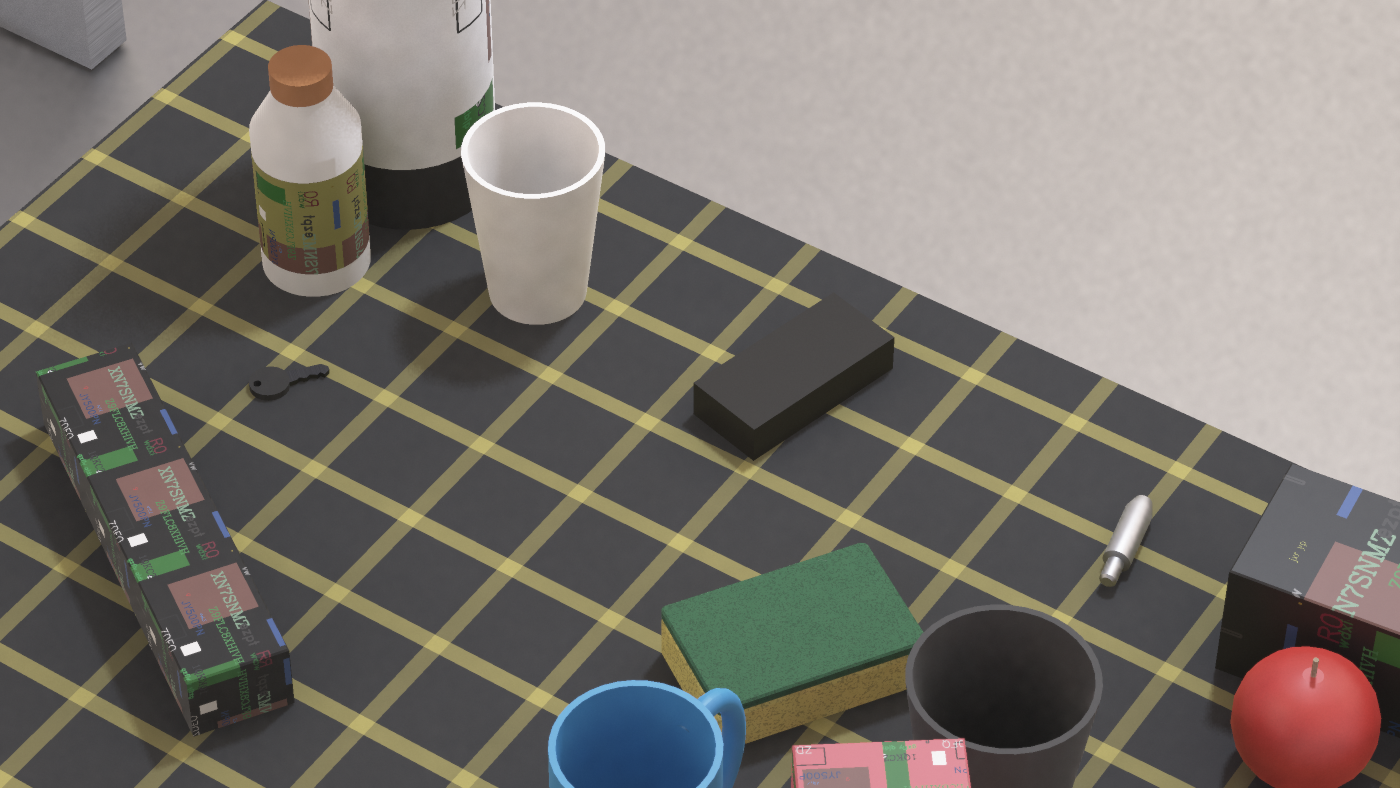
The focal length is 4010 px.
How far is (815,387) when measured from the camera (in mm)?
1889

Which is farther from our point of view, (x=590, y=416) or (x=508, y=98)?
(x=508, y=98)

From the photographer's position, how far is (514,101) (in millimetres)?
2994

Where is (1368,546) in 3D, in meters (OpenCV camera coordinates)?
(0.293, 0.067, 1.759)

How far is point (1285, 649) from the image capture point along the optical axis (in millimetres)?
1738

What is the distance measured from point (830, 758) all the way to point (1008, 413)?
16.68 inches

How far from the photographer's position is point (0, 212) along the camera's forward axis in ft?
9.529

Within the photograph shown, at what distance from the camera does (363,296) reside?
196.2 cm

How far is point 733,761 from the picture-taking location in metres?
1.693

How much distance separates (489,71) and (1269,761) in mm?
533

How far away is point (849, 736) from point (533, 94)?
1303 millimetres

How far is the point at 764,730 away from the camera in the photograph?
175.9 centimetres

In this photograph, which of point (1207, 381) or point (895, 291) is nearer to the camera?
point (895, 291)

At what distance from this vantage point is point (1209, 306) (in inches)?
111.86

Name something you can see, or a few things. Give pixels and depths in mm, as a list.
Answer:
- sponge [794, 640]: 1765 mm
- cup [535, 206]: 1881 mm

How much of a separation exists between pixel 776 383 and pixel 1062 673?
26.0 centimetres

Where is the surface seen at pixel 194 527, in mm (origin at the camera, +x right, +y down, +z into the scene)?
(-227, 60, 1803)

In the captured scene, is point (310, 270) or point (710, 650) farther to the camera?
point (310, 270)
